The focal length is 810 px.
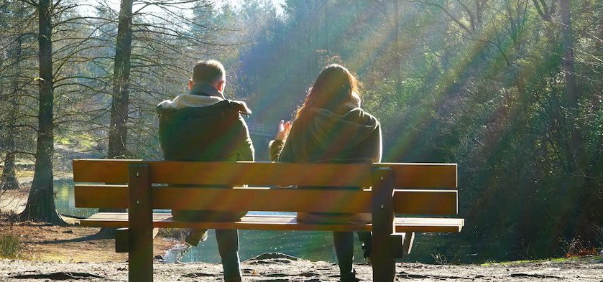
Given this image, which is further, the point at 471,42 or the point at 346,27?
the point at 346,27

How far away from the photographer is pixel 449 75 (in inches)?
1038

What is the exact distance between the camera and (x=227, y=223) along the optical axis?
525cm

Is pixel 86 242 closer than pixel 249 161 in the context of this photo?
No

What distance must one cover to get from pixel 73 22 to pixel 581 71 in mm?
12121

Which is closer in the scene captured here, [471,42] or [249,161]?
[249,161]

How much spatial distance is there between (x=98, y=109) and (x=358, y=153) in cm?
1688

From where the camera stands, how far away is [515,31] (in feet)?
79.2

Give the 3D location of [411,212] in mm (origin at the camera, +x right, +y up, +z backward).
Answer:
(675, -436, -5022)

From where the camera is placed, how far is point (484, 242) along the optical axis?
60.4 feet

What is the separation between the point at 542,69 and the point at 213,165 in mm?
14728

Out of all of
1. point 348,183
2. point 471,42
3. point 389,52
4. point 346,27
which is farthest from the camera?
point 346,27

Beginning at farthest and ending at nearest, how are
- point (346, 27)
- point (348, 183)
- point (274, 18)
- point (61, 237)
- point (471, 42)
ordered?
point (274, 18), point (346, 27), point (471, 42), point (61, 237), point (348, 183)

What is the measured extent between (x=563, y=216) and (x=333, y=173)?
11963mm

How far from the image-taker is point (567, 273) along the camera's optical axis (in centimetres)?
752

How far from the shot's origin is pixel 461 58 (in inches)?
1059

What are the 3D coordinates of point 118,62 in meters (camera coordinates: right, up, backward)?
(-4.65, 2.01, -20.63)

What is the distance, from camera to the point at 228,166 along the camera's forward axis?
16.6 ft

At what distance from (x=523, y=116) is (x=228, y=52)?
8.28m

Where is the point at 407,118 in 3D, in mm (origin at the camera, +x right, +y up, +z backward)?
(3381, 715, -26067)

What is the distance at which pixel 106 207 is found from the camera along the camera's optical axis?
206 inches

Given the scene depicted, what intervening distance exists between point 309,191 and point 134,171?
1106 mm

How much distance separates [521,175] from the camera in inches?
701
